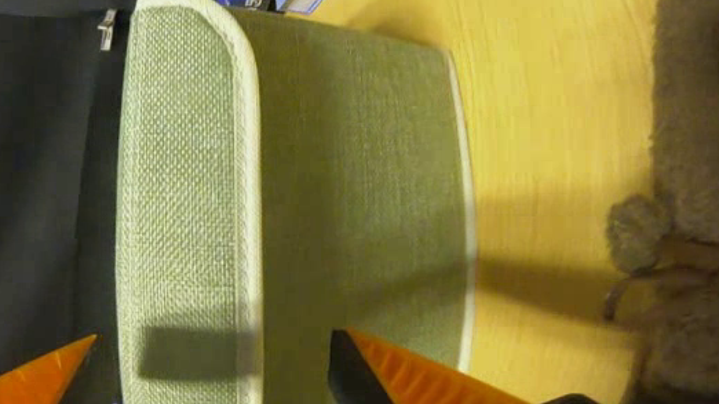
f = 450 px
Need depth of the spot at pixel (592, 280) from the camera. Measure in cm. about 18.4 cm
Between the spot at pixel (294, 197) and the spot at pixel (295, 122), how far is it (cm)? about 3.9 cm
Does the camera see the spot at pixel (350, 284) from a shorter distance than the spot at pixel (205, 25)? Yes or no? no
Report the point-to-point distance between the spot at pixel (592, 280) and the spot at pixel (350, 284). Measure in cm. about 11.5 cm
